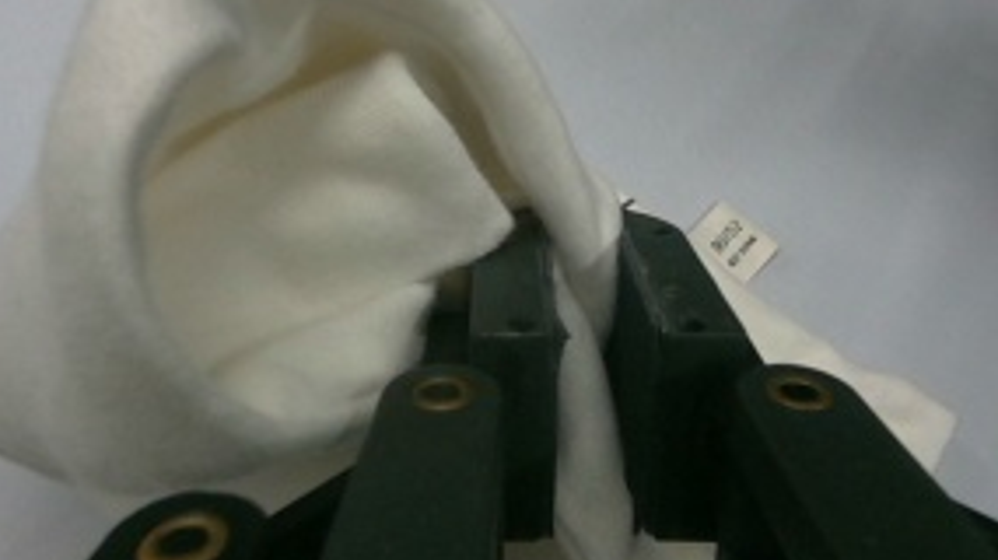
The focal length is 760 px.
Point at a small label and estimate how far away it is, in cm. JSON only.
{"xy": [726, 232], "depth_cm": 22.5}
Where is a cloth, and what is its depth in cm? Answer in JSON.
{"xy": [306, 134], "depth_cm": 9.7}
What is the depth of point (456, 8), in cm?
9.2
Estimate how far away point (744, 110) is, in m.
0.257
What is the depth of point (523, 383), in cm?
7.8
